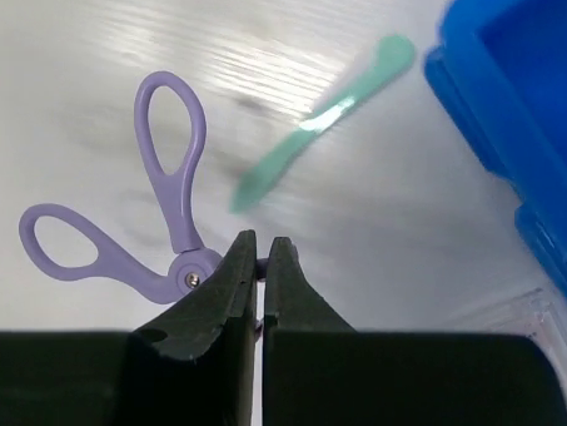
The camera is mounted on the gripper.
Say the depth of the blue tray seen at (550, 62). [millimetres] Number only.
190
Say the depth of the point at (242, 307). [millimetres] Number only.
91
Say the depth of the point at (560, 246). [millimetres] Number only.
127
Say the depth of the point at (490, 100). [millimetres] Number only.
123
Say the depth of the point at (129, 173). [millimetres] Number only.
231
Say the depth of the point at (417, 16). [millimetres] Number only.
198
